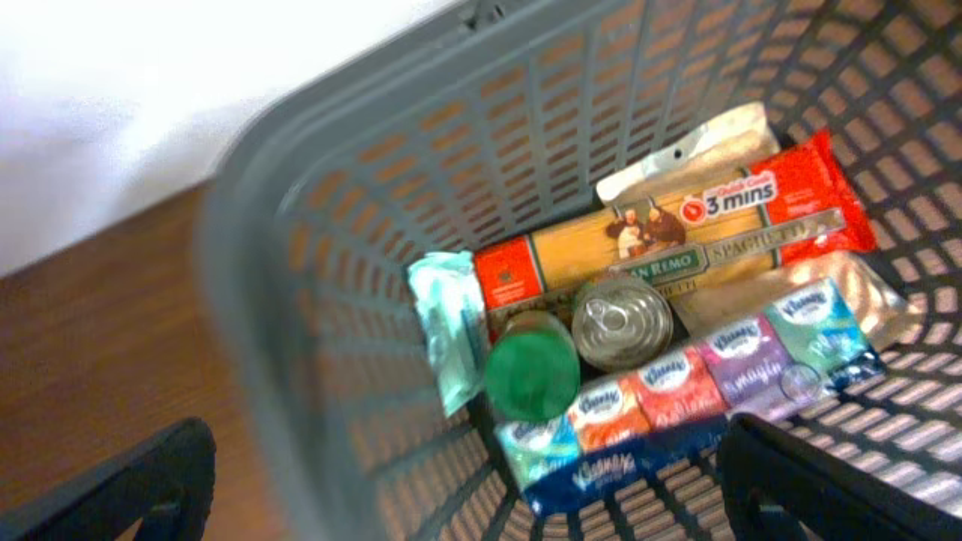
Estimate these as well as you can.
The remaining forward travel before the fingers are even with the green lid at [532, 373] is 0.20 metres.
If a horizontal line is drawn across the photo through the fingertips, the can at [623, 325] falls above it.
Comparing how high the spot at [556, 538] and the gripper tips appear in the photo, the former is lower.
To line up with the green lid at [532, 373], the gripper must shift right.
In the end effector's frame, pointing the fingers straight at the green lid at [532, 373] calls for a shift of 0.03 metres to the right and 0.14 metres down.
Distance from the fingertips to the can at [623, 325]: 0.30 metres.
